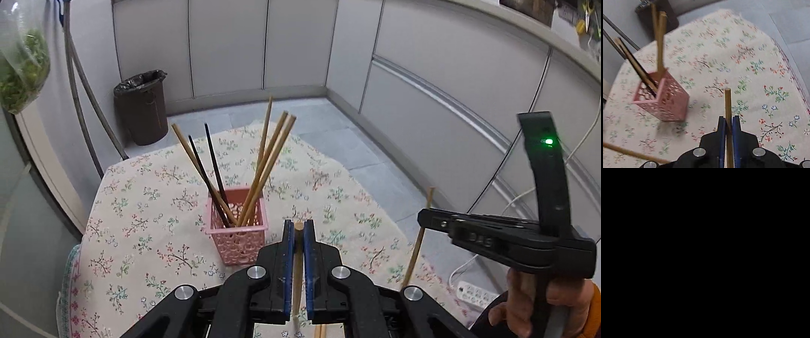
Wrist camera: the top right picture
Checking: how far is the round table at pixel column 732, row 57 from the pink lattice basket at pixel column 662, row 99, in cm?
Answer: 20.0 cm
Range to the round table at pixel column 732, row 57, in cm?
Answer: 38.7 cm
What's the camera depth reading for the pink lattice basket at pixel column 662, row 99, in cm?
Answer: 28.9 cm
